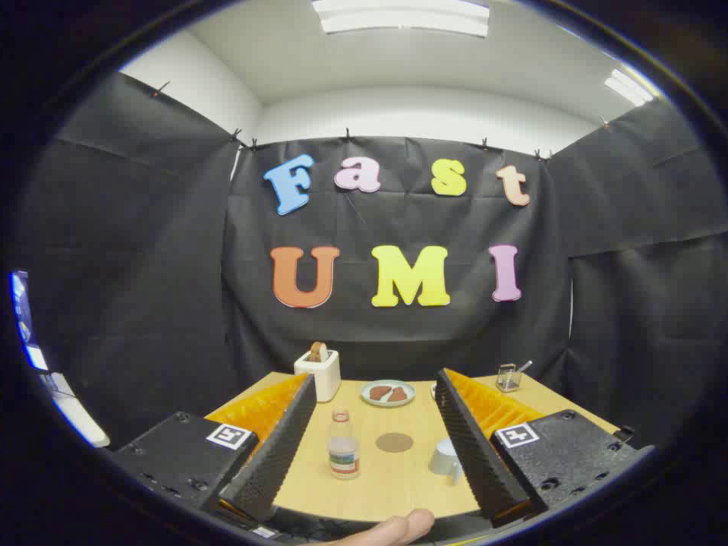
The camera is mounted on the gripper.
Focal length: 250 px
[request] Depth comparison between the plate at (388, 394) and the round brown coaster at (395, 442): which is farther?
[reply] The plate.
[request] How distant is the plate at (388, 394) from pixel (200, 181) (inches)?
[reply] 52.1 in.
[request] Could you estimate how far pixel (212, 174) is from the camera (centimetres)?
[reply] 93.8 cm.
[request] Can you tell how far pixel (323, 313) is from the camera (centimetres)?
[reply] 105.2 cm.
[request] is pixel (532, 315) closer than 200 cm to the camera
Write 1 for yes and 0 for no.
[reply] 1
